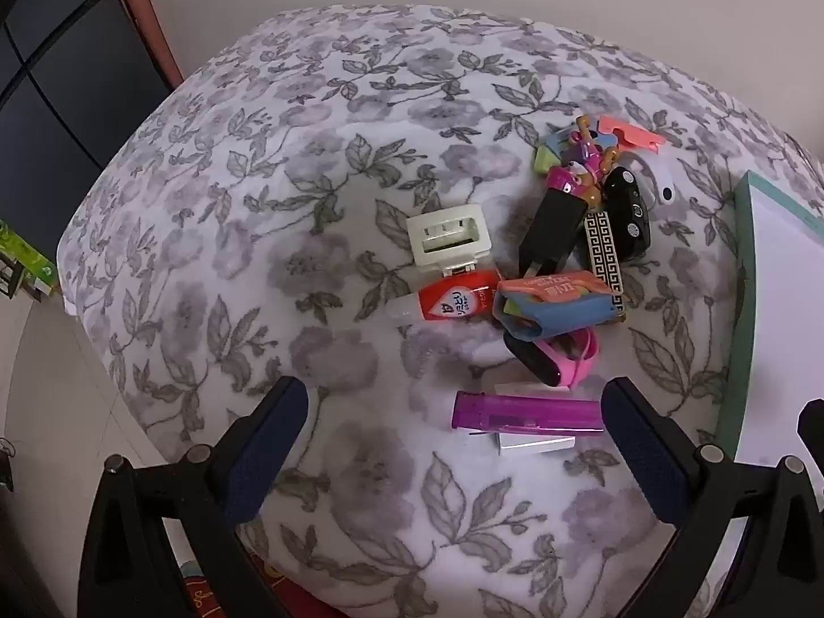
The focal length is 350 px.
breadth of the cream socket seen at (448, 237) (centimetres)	5
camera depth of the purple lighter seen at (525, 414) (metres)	0.16
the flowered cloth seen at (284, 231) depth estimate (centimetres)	26
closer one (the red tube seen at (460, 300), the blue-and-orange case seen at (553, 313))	blue-and-orange case
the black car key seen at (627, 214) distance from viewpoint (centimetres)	22
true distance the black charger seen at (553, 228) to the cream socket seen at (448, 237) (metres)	0.07
